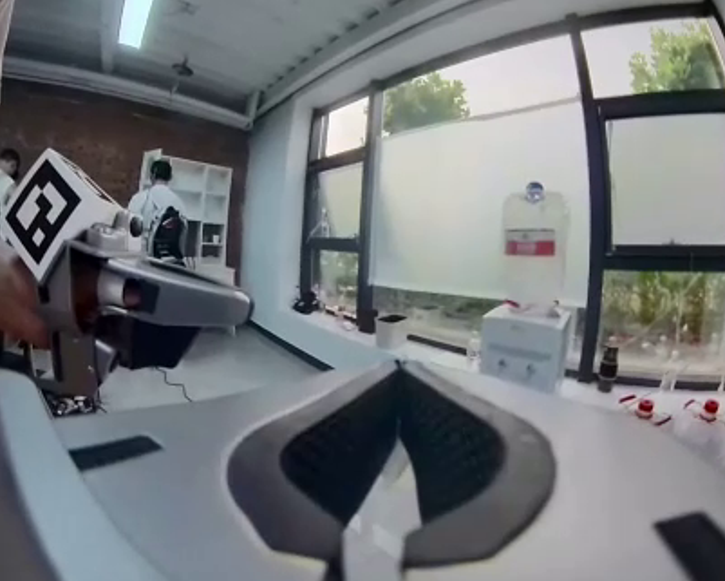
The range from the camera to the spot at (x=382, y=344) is 188.2 centimeters.
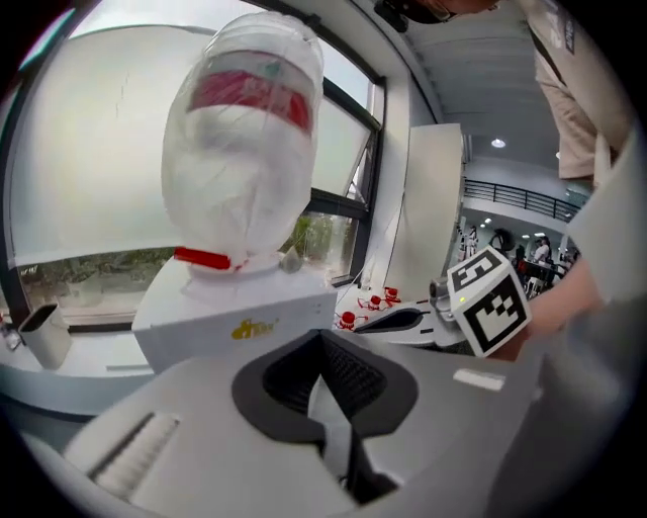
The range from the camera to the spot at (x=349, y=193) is 137.1 centimeters.
